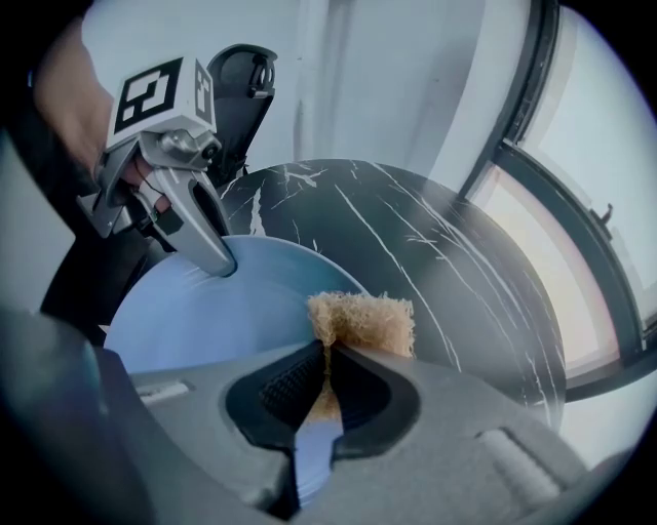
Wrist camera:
The nearer to the camera, of pixel (396,132) and the sponge at (364,320), is the sponge at (364,320).
The direct distance between the plate at (236,308) and the sponge at (364,320) works out to 10.9 cm.
As the crow flies, pixel (346,142) to pixel (396,132) is 36.5 cm.
The camera is separated from the plate at (236,308) by 12.2 cm.
In camera coordinates, pixel (266,281) has a depth of 13.4 cm.
By my estimate, pixel (346,142) is 69.8 cm from the camera.
The range from the camera to pixel (403,257) is 18.0 cm.
